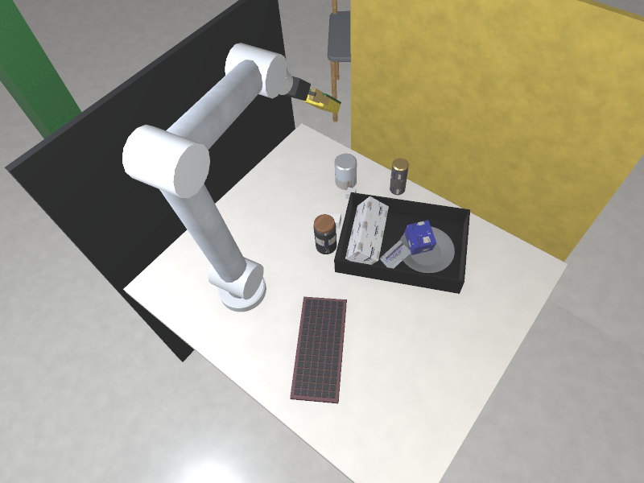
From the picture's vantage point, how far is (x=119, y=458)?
1978mm

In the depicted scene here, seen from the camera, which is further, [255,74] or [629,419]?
[629,419]

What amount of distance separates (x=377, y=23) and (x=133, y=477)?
6.482ft

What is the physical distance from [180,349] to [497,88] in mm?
1622

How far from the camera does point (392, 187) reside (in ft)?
5.353

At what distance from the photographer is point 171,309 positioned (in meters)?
1.468

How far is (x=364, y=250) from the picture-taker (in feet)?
4.709

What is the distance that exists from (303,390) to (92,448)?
123.1cm

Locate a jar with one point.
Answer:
(325, 234)

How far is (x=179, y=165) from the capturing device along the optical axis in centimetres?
86.8

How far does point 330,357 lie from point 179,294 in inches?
20.11

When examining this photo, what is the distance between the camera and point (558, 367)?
2081 mm

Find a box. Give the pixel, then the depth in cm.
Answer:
(420, 237), 143.2 cm

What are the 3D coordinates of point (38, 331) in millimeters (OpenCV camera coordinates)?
(-1346, 426, 2301)

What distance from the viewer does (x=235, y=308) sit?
143.0cm

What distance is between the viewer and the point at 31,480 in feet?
6.397

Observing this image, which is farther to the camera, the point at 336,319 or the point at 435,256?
the point at 435,256

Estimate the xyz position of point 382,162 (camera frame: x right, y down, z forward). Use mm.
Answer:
(286, -374, 2285)

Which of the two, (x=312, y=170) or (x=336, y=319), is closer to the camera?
(x=336, y=319)

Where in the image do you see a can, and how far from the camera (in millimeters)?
(398,176), 1568 millimeters
